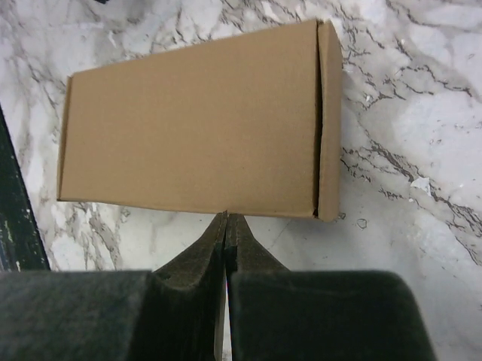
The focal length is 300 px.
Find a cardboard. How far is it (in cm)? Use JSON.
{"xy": [213, 127], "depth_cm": 15.3}
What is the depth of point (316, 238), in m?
0.18
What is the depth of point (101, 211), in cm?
26.2
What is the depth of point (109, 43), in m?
0.27
